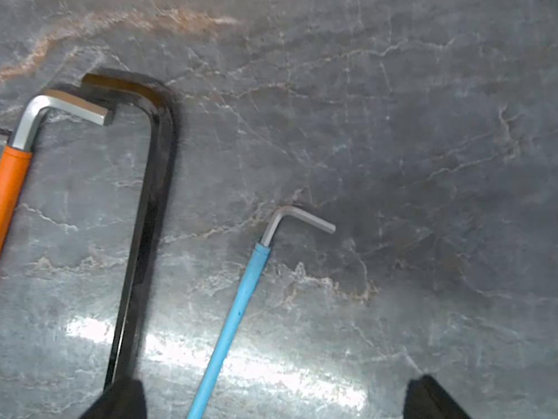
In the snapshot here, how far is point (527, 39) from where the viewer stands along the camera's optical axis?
171 millimetres

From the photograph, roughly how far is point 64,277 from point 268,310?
101mm

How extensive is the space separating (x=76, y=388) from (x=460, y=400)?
0.182m

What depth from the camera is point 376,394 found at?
0.182 meters

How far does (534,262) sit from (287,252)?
11.1 centimetres

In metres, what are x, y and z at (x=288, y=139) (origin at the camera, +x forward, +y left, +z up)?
(0.177, -0.004, 0.031)

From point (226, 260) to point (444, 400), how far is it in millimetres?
114

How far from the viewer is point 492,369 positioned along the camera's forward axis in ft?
0.588

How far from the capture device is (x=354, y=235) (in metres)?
0.178

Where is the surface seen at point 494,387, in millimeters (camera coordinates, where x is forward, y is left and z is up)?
(180, -97, -74)

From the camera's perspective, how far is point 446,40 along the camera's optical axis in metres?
0.172

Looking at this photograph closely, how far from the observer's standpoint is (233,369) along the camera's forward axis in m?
0.183

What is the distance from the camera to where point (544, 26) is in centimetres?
17.1

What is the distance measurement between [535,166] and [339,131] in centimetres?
8.9

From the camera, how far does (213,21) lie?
17.6 cm

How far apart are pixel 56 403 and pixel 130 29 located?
6.87 inches

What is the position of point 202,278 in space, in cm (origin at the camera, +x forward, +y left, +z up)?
(18.2, 3.7, -3.0)

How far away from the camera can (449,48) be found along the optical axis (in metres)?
0.173
